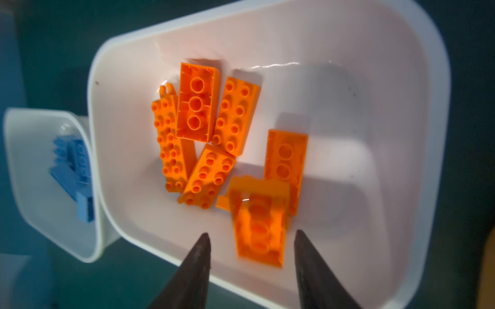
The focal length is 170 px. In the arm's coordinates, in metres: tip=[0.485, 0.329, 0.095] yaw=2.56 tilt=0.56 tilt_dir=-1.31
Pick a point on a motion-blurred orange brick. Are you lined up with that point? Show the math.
Motion-blurred orange brick: at (258, 227)
Where the gripper would land: (264, 223)
Offset right in the picture ≈ -0.004 m
Offset up in the picture ≈ -0.004 m
Picture right, in the arm's axes = (cos(yaw), sin(yaw)) = (cos(2.56), sin(2.56)) = (-0.836, 0.549)
Picture up, in the arm's axes = (-sin(yaw), cos(yaw)) = (-0.549, -0.836)
Move = offset right × picture right + offset up × picture up = -0.004 × (-0.836, 0.549) + (-0.004) × (-0.549, -0.836) = (0.006, 0.001) m
Goal = tip + move = (0.485, 0.329) + (0.006, 0.001) = (0.491, 0.330) m
Length of the move = √(0.006² + 0.001²) = 0.006 m
Lined up (within 0.02 m)? 0.006 < 0.02, so yes
